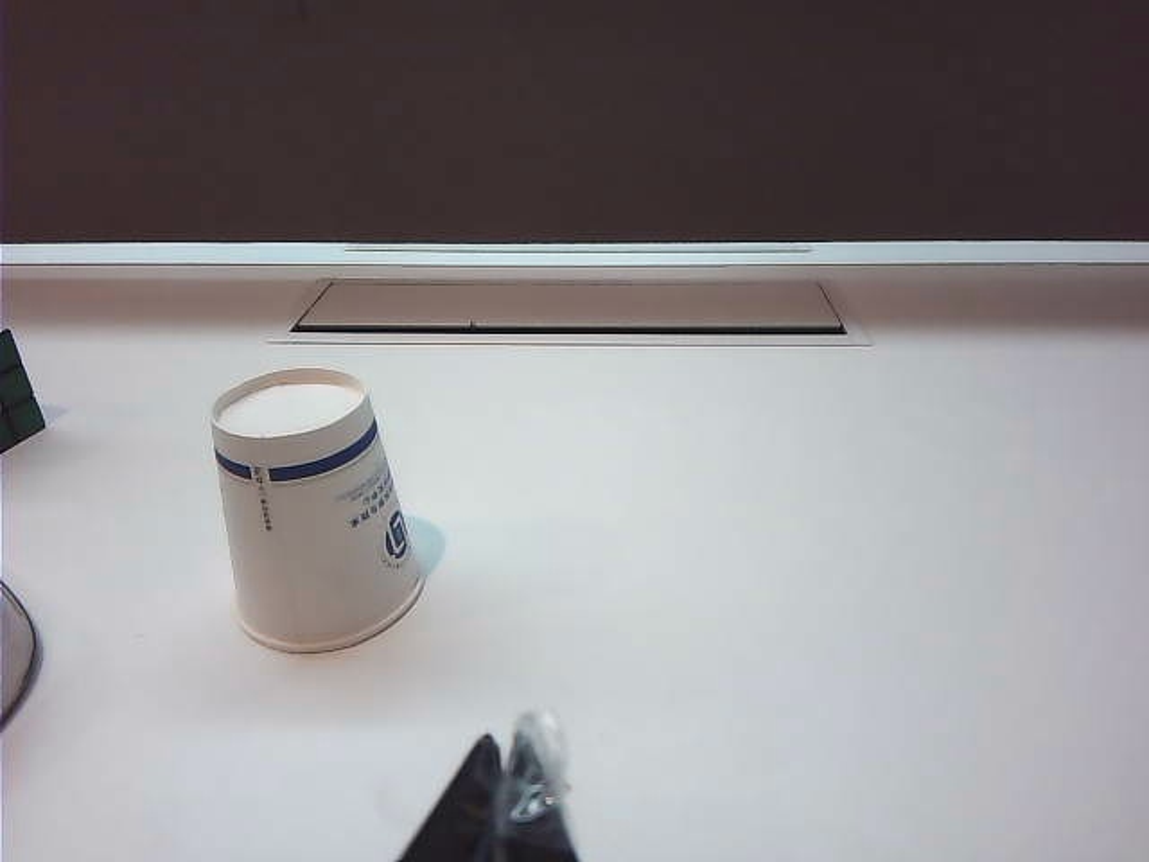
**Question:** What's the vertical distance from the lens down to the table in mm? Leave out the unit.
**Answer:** 224

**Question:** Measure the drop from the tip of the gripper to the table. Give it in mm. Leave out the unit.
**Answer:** 144

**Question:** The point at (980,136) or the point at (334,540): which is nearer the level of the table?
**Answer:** point at (334,540)

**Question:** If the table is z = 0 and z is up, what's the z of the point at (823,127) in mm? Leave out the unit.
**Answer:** 108

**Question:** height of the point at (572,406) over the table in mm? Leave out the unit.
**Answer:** 0

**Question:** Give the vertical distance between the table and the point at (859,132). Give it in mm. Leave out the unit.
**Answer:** 105

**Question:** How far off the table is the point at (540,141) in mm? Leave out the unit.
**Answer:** 100

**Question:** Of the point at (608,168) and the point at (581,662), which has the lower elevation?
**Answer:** point at (581,662)

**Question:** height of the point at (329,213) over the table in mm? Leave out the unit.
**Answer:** 46

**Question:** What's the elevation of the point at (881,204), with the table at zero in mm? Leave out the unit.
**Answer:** 52

